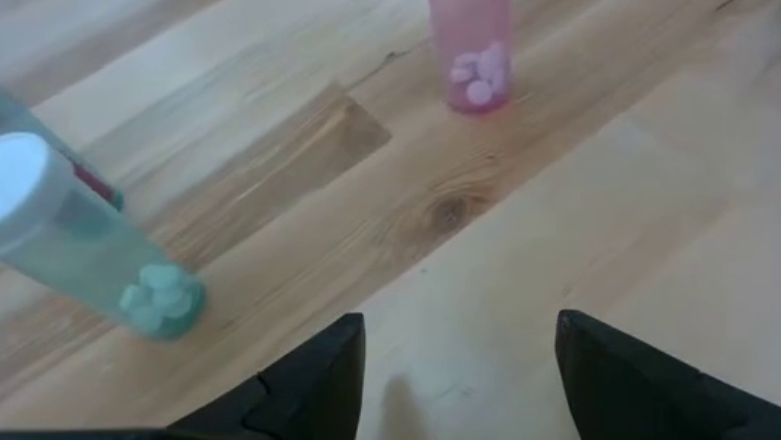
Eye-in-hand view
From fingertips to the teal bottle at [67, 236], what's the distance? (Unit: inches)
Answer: 3.4 inches.
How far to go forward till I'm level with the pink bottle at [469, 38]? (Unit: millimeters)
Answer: 58 millimeters.
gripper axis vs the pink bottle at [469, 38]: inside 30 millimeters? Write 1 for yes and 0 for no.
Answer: 0
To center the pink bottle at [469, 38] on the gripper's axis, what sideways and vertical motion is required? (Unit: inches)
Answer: Right by 0.2 inches and up by 2.5 inches.
